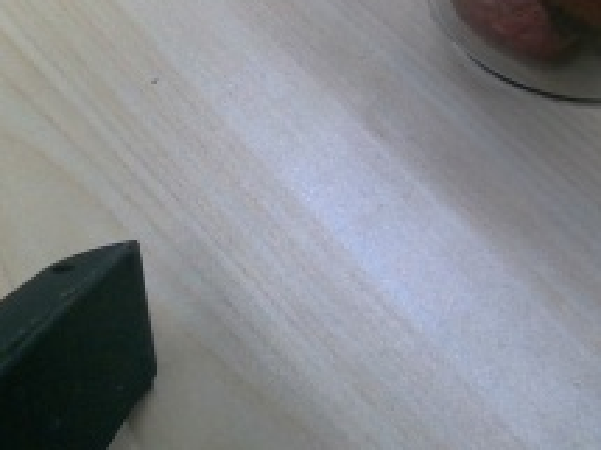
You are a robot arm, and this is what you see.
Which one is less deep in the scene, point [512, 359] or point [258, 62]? point [512, 359]
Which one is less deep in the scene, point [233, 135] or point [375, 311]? point [375, 311]
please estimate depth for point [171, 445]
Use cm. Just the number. 9.6
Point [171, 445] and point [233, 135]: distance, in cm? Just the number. 5.7
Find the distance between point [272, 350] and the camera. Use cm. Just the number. 10.0
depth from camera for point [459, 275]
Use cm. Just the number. 10.1
